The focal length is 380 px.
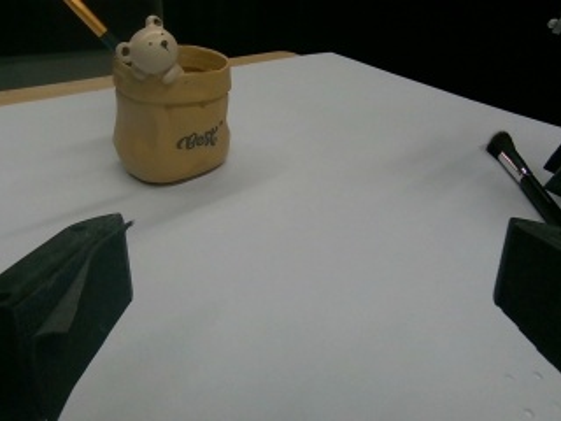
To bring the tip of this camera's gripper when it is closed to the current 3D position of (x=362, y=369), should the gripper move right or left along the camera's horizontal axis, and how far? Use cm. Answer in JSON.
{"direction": "right", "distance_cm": 2.9}

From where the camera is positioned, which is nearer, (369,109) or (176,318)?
(176,318)

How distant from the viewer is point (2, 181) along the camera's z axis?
25.2 centimetres

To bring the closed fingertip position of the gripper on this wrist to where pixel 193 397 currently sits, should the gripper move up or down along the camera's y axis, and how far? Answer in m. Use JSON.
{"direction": "down", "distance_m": 0.069}

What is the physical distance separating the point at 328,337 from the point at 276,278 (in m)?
0.045

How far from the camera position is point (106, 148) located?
304 millimetres

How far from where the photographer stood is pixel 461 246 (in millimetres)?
251

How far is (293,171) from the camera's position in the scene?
308mm

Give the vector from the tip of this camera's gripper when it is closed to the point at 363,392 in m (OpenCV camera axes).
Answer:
(0.028, 0.071, 0.049)

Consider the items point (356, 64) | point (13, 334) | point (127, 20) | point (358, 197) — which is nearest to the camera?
point (13, 334)

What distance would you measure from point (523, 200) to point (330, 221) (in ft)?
0.572

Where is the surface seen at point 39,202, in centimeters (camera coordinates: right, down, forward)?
(-15.4, -0.5, 23.8)

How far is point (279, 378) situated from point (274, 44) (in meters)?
1.489

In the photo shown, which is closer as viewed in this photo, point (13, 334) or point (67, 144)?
point (13, 334)

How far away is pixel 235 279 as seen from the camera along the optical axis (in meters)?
0.205

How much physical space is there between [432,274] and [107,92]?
14.33 inches

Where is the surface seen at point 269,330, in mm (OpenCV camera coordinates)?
(-6, 58, 181)

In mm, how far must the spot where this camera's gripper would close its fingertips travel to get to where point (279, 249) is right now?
118

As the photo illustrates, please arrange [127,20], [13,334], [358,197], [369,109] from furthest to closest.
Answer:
[127,20]
[369,109]
[358,197]
[13,334]

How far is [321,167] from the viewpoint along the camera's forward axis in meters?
0.317

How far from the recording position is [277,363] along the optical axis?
0.167 meters

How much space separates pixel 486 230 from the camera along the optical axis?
27.0 cm

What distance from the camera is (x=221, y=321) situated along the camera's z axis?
0.182m

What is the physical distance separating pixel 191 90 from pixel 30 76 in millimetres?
1535

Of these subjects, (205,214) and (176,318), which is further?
(205,214)

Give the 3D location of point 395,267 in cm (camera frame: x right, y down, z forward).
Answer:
(6.9, 3.4, 22.8)
